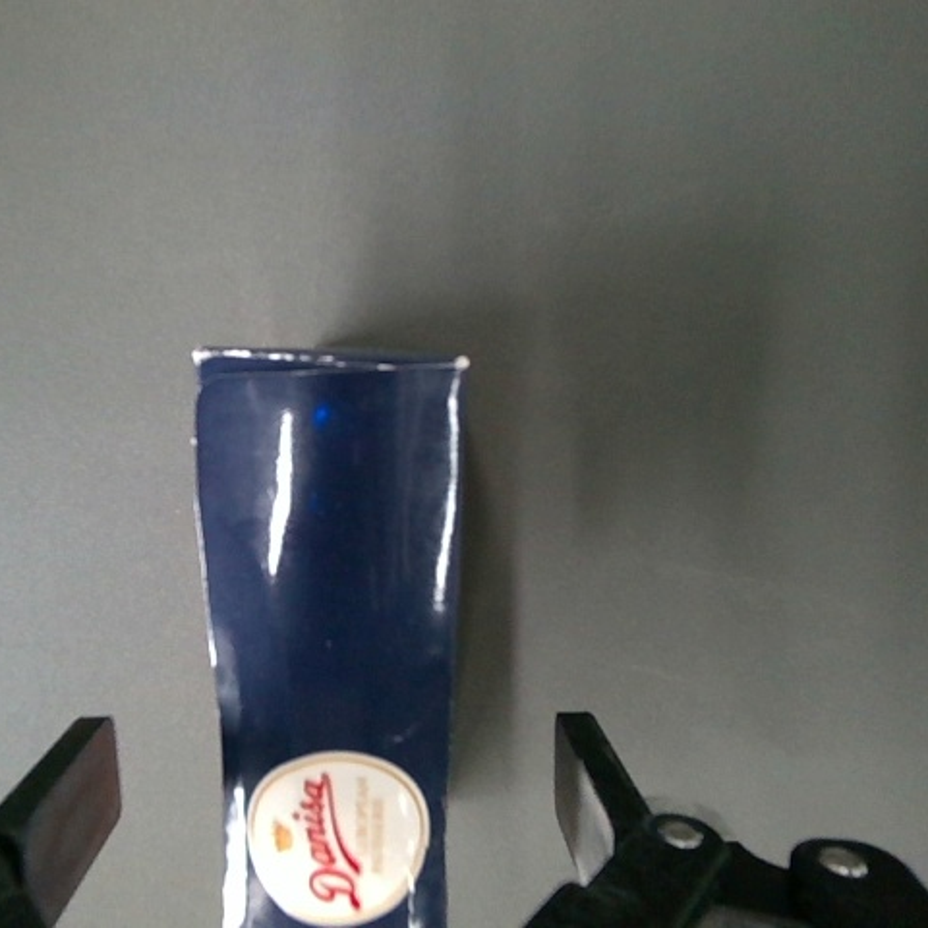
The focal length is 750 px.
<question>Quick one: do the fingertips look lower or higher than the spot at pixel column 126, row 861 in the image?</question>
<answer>higher</answer>
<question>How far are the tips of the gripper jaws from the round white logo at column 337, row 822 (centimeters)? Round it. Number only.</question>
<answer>5</answer>
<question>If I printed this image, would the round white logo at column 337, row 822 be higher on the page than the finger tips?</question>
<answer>no</answer>
